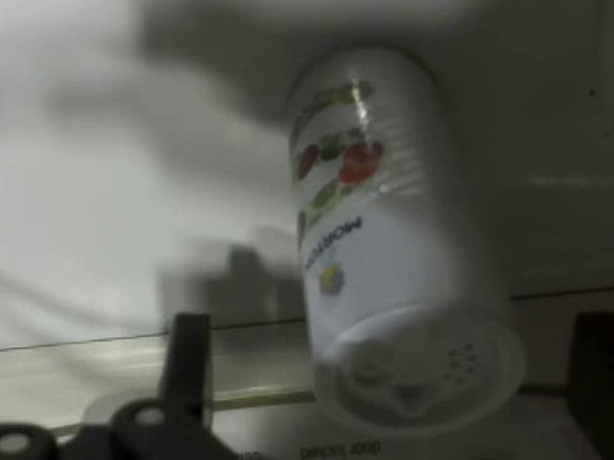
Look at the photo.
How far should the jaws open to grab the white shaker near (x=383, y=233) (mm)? 37 mm
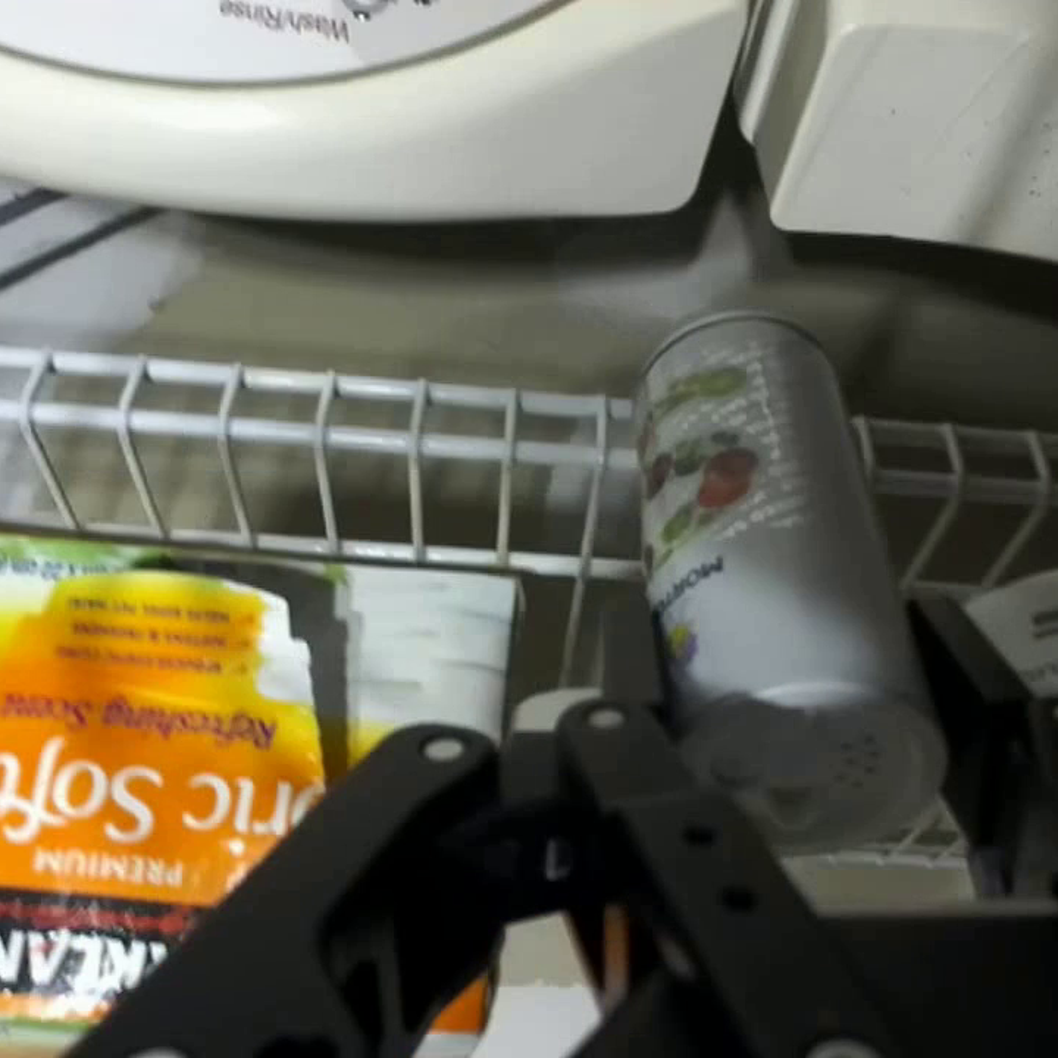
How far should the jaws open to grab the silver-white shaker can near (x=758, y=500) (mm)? 37 mm
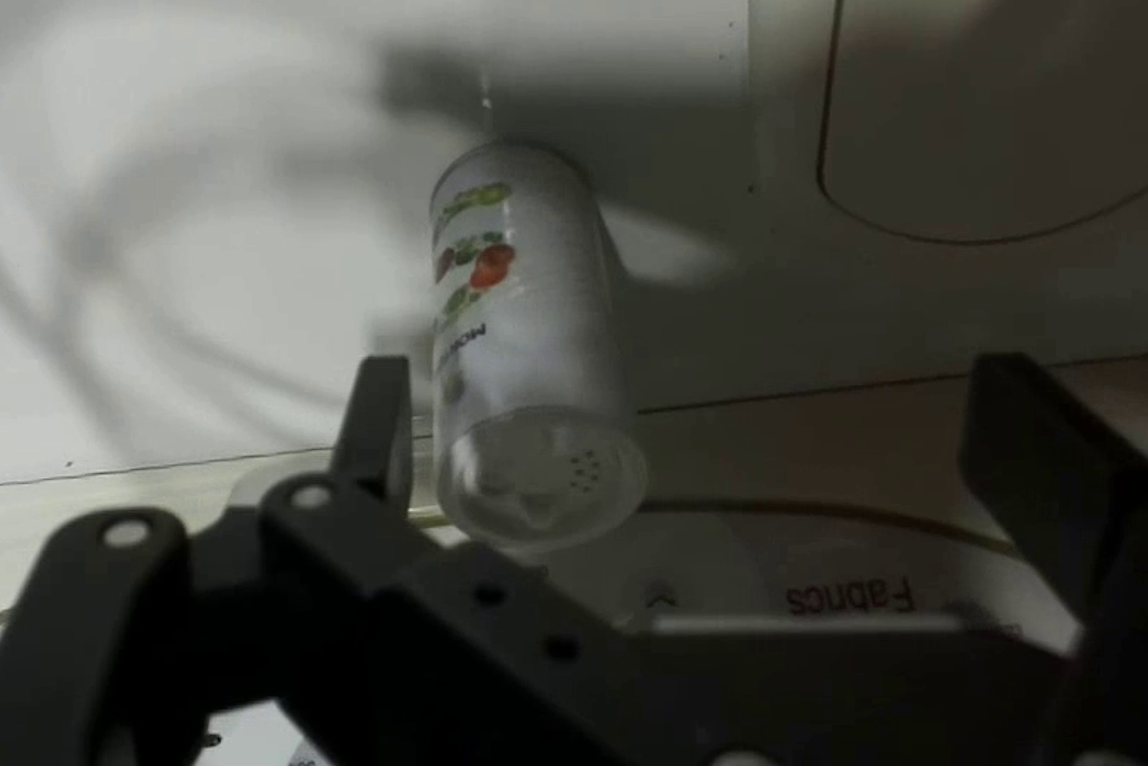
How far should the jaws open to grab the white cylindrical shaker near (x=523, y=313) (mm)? 38 mm
